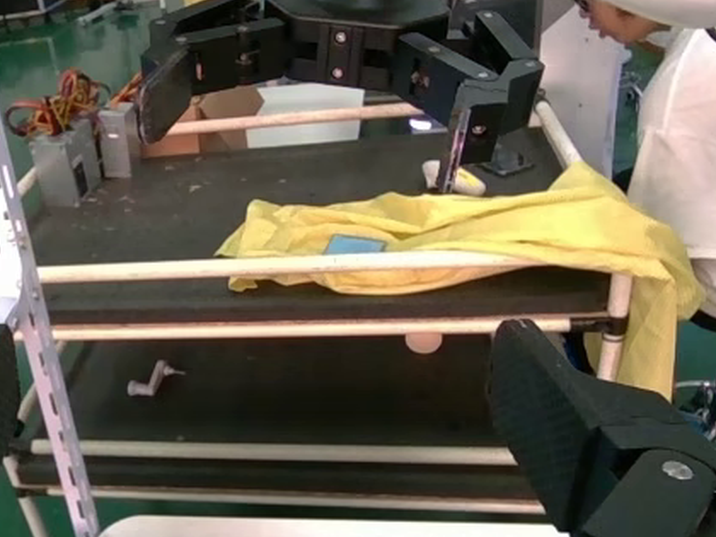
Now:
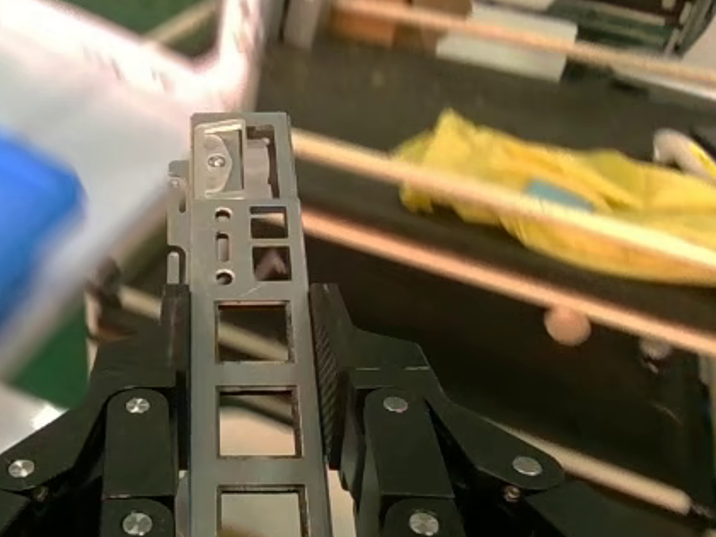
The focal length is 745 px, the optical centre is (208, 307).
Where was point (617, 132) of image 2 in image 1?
[398, 171]
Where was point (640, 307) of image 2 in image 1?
[442, 314]
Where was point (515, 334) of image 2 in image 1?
[384, 364]
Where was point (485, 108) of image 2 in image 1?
[287, 186]
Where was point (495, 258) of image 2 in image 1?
[317, 310]
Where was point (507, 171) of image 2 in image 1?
[308, 236]
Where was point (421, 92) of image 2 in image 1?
[233, 188]
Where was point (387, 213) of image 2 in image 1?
[220, 303]
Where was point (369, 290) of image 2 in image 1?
[245, 364]
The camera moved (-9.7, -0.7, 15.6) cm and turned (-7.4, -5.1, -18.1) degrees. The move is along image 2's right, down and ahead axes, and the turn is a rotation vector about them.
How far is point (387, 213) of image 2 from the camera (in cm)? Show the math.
Match in image 1: (220, 303)
Lens distortion: small
Without the rotation = (220, 303) rotated by (7.4, 5.1, 18.1) degrees = (302, 222)
Disparity in x = 302 - 387 = -85 px
Pixels from centre = 302 - 208 = 94 px
Depth = (focal length × move right - pixels from centre × move ahead) / disparity = (745 × (-9.7) - 94 × 15.6) / (-85) = (-7226.5 - 1466.4) / (-85) = -8692.9 / (-85) = 102.3 cm
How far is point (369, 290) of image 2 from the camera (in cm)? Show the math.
Match in image 1: (245, 364)
Lens distortion: small
Without the rotation = (245, 364) rotated by (7.4, 5.1, 18.1) degrees = (306, 288)
Disparity in x = 306 - 369 = -63 px
Pixels from centre = 306 - 208 = 98 px
Depth = (focal length × move right - pixels from centre × move ahead) / disparity = (745 × (-9.7) - 98 × 15.6) / (-63) = (-7226.5 - 1528.8) / (-63) = -8755.3 / (-63) = 139.0 cm
